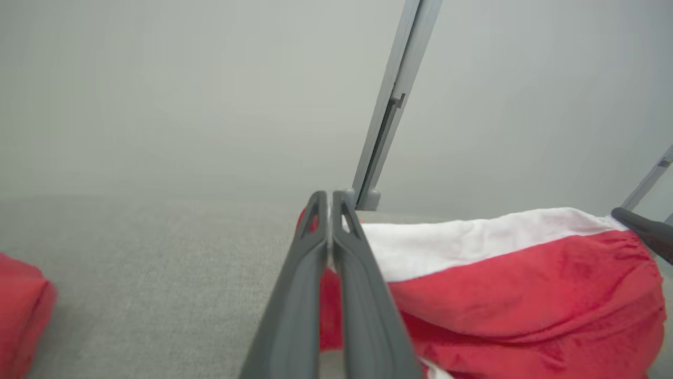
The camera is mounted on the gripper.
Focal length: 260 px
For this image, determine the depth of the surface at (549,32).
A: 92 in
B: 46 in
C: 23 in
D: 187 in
C
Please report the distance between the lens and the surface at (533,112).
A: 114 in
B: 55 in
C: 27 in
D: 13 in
C
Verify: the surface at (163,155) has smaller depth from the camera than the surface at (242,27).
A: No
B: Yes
A
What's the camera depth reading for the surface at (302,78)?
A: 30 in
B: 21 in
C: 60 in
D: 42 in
B
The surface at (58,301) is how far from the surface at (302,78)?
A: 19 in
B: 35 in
A
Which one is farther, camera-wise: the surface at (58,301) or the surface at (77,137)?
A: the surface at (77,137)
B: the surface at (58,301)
A
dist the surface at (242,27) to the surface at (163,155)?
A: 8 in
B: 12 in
B
